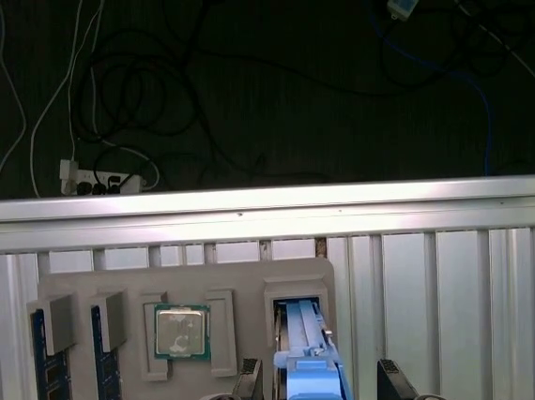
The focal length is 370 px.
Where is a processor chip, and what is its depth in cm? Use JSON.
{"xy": [179, 331], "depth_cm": 24.7}
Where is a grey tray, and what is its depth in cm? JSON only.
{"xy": [282, 273], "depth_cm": 26.1}
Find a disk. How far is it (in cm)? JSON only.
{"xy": [314, 397], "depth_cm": 10.8}
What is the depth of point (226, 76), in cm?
108.0
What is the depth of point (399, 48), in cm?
109.2
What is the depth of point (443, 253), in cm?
27.2
